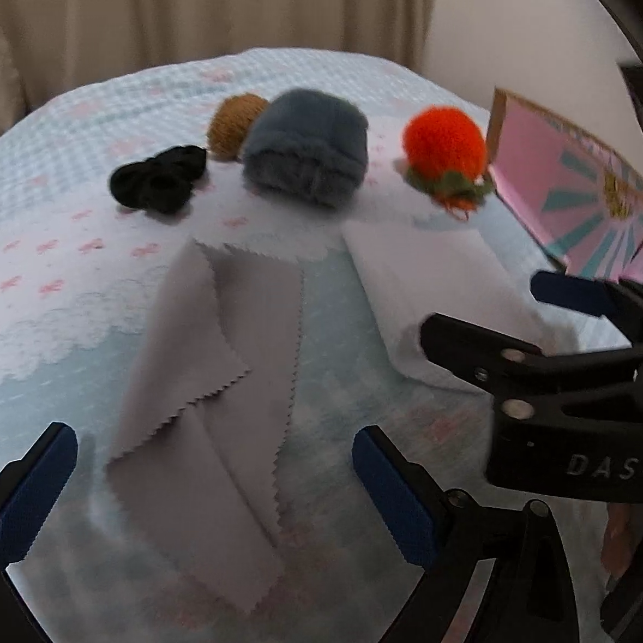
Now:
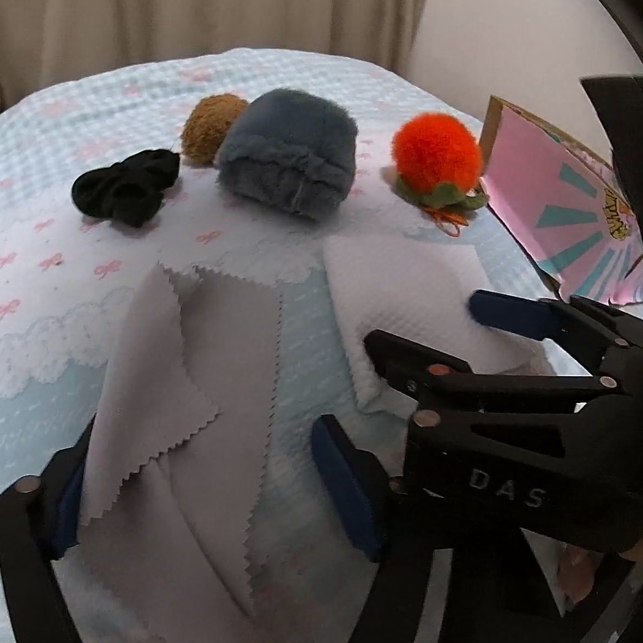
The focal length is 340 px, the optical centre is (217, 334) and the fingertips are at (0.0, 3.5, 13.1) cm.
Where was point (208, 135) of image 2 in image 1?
[232, 132]
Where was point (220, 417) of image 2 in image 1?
[250, 374]
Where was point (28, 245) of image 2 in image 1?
[67, 232]
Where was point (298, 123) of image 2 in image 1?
[314, 119]
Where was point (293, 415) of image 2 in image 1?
[314, 373]
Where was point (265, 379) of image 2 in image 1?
[289, 342]
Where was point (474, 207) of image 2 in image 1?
[482, 194]
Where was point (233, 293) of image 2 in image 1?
[260, 268]
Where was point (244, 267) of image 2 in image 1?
[268, 247]
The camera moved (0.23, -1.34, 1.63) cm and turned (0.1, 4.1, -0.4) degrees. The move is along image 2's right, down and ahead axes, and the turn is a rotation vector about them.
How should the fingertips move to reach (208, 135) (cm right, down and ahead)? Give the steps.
In image 1: (232, 132)
Lens distortion: too large to triangulate
Depth by eye ≈ 20.6 cm
Right of the camera ≈ -0.6 cm
Down from the camera ≈ -13.7 cm
From the fingertips = (right, down, depth) - fingertips = (-0.6, -13.7, 20.6) - (0.0, 3.5, 13.1) = (-0.6, -17.2, 7.5) cm
Between the fingers? no
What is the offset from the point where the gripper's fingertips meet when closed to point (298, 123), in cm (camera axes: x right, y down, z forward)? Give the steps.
In image 1: (314, 119)
Lens distortion: too large to triangulate
Depth by eye ≈ 14.6 cm
Right of the camera ≈ 4.1 cm
Down from the camera ≈ -10.8 cm
From the fingertips = (right, down, depth) - fingertips = (4.1, -10.8, 14.6) - (0.0, 3.5, 13.1) = (4.1, -14.3, 1.5) cm
Between the fingers? no
